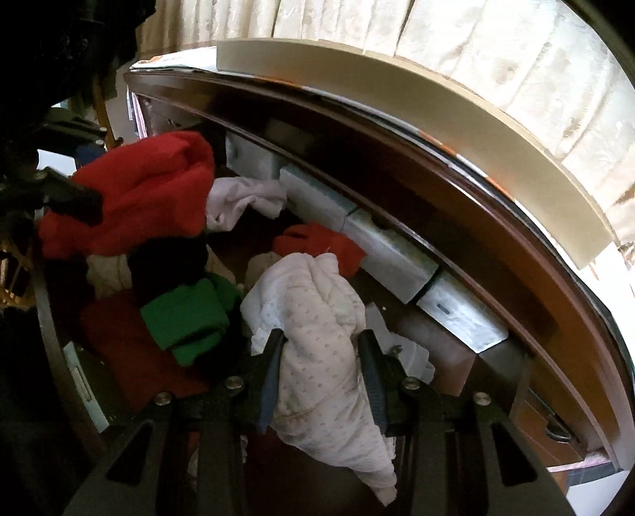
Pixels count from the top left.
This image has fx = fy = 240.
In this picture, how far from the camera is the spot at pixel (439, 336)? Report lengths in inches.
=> Roughly 8.4 in.
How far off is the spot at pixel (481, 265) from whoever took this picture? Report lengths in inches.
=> Roughly 4.4 in.
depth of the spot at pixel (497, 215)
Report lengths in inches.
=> Roughly 3.4 in.
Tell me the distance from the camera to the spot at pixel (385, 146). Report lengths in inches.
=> Roughly 4.0 in.
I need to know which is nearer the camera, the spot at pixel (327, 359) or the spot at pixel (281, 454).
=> The spot at pixel (327, 359).
